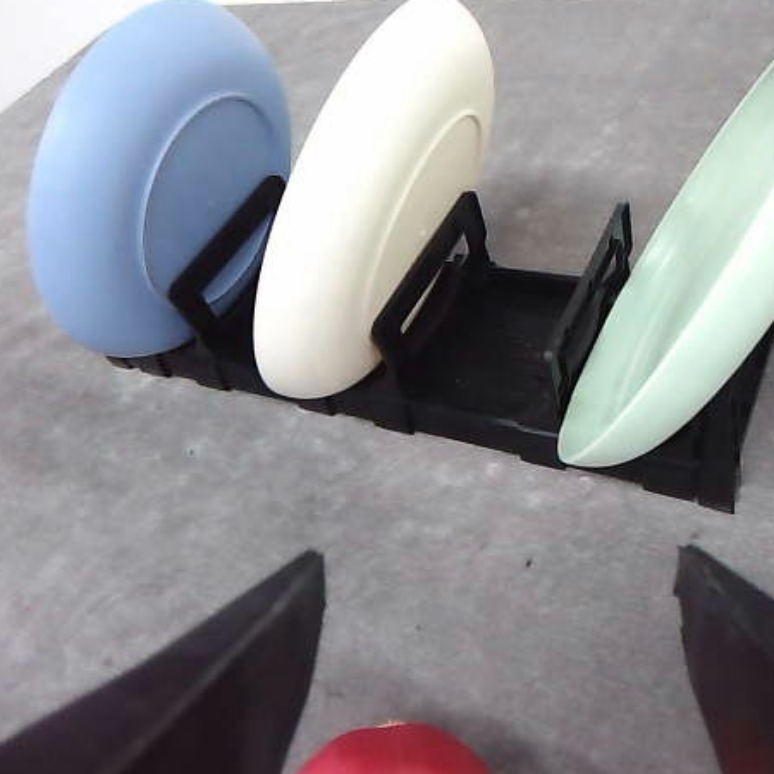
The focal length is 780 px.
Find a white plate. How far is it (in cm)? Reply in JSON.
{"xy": [398, 140], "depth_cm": 30.5}
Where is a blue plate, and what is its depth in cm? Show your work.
Pixel: (167, 122)
Opposite edges: (60, 324), (239, 21)
Span in pixels = √((239 − 60)² + (324 − 21)²) = 352 px
True span ≈ 17.6 cm
Depth = focal length × true span ÷ span in pixels = 780 × 17.6 ÷ 352 = 39.0 cm
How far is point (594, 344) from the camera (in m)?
0.384
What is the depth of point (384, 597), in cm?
35.7
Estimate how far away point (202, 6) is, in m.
0.377
